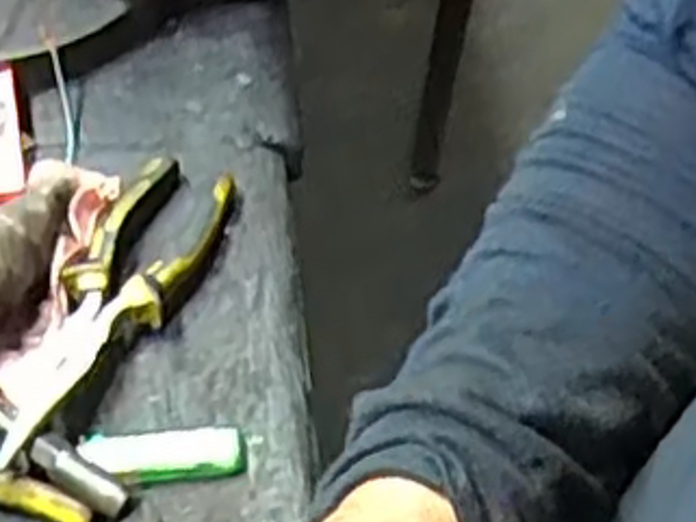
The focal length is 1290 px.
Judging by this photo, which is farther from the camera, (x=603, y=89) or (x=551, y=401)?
(x=603, y=89)

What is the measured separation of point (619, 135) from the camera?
427mm

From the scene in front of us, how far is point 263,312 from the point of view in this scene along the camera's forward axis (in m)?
0.642

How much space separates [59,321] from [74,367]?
3.0cm

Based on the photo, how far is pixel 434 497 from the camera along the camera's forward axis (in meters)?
0.348

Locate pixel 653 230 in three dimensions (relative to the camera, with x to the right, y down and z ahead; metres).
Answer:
(0.097, -0.009, 0.416)

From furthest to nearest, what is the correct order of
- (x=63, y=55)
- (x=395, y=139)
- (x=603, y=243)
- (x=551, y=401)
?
(x=395, y=139) → (x=63, y=55) → (x=603, y=243) → (x=551, y=401)

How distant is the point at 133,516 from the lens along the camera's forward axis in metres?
0.567

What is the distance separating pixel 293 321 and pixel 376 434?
0.277 metres

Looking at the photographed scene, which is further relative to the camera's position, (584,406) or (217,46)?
(217,46)

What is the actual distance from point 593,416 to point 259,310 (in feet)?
0.942

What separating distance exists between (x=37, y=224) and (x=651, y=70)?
12.00 inches

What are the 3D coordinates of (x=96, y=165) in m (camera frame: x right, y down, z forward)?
(-0.133, -0.050, 0.683)

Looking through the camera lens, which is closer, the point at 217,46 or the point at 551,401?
the point at 551,401

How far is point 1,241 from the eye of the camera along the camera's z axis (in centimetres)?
58.5

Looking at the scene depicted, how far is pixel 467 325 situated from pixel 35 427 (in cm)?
24.8

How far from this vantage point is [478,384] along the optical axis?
363 mm

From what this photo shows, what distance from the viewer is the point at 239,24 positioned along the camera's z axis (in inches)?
29.71

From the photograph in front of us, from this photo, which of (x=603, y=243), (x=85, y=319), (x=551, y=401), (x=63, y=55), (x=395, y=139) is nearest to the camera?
(x=551, y=401)

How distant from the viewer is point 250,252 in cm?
66.1

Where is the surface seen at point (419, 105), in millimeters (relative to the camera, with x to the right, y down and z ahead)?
(51, -112, 938)

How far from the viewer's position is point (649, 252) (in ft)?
1.358

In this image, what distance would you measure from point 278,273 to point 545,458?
1.009 ft
